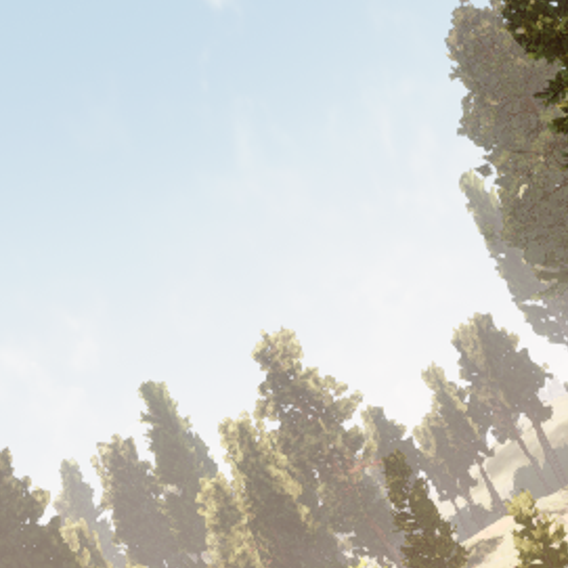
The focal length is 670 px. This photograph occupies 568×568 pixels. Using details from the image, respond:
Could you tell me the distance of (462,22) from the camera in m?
81.3

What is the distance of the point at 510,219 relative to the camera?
74088 mm

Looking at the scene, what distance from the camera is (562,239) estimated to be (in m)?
75.6

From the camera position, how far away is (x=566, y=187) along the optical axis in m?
75.6

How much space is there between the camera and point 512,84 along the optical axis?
7820 cm

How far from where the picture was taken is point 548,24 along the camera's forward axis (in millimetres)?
23979

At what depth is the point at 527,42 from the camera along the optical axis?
25398 mm

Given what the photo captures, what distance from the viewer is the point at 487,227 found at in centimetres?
7760
